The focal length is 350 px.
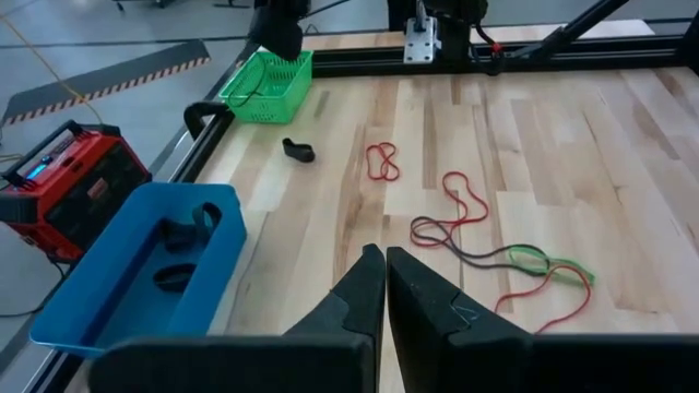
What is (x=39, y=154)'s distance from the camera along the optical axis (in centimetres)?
147.5

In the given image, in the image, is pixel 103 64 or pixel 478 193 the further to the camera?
pixel 103 64

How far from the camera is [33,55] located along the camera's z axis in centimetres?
325.4

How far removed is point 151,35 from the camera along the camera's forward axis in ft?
10.781

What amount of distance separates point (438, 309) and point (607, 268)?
1.184 feet

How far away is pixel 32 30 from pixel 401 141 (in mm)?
4913

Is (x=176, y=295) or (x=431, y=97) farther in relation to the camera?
(x=431, y=97)

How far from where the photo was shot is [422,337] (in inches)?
2.70

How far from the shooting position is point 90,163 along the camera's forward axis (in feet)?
4.683

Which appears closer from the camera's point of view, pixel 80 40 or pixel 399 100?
pixel 399 100

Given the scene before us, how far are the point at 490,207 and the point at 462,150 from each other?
0.106m

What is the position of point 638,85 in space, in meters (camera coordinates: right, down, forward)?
(0.432, -0.173, 0.529)

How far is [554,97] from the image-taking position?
0.532 metres

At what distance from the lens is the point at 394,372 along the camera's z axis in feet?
0.984

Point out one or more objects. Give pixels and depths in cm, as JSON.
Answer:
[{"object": "smooth blue basket", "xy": [130, 277], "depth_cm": 38.7}]

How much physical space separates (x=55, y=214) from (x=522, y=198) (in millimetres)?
1593

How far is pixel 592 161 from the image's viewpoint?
43.6 cm

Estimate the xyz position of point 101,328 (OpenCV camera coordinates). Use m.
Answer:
(-0.253, 0.129, 0.351)
